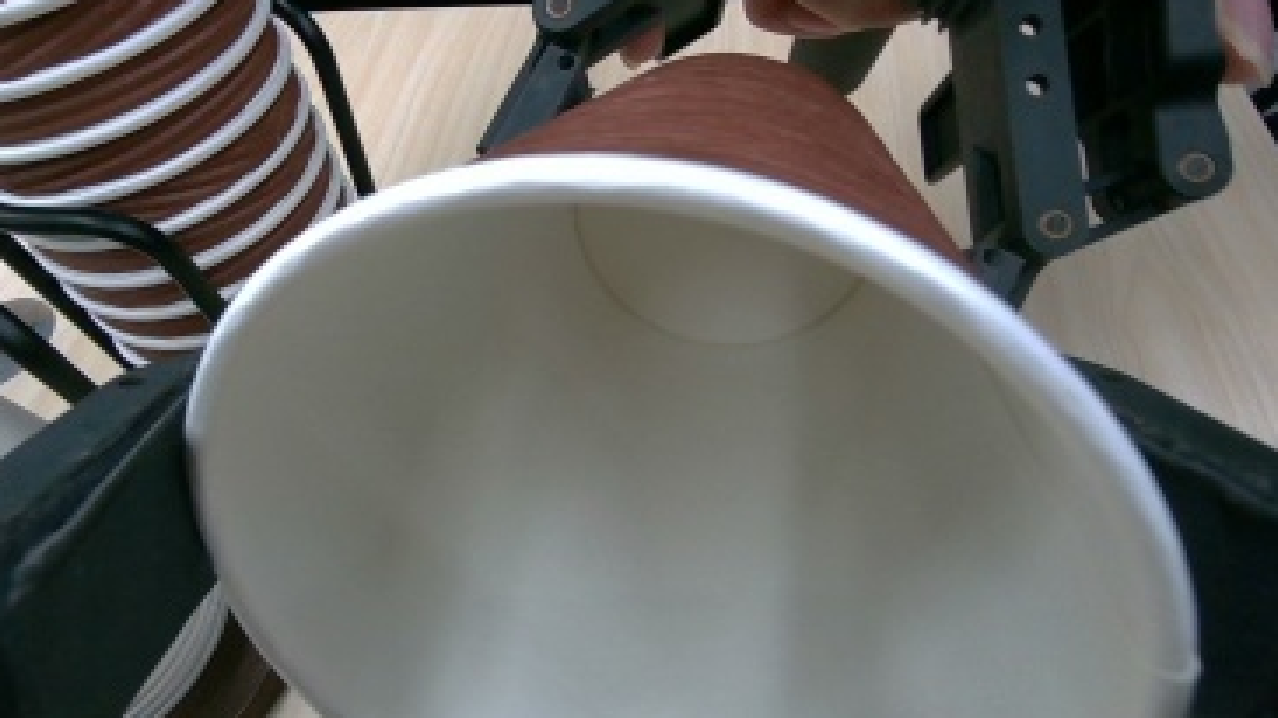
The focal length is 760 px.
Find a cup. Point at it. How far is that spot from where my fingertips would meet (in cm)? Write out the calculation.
Where the fingertips would meet: pixel (606, 366), depth ≈ 11.4 cm
Cup: pixel (660, 467), depth ≈ 11.1 cm
Forward = object depth - fingertip depth = 11.1 - 11.4 = -0.3 cm
Right of the fingertips ≈ 0.8 cm
Down from the fingertips ≈ 1.5 cm
Total distance = sqrt(forward^2 + right^2 + down^2) = sqrt((-0.3)^2 + 0.8^2 + 1.5^2) = 1.7 cm
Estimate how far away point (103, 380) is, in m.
0.31
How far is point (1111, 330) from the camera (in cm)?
26.1
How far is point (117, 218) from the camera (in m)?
0.17
